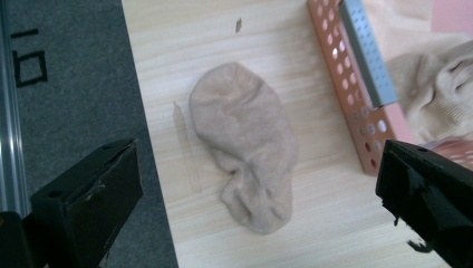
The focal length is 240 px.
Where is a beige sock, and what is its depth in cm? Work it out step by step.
Position in the image: (242, 125)
Endpoints: (219, 67), (281, 225)
Size in pixels = sqrt((281 - 219)^2 + (225 - 67)^2) = 170 px
Actual size ≈ 16.2 cm
Depth = focal length * actual size / size in pixels = 240 * 16.2 / 170 = 22.9 cm
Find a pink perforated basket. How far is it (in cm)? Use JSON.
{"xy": [373, 132], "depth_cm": 19.9}
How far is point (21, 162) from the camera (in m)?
0.840
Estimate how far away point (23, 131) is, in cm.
85.7
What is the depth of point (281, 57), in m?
0.247
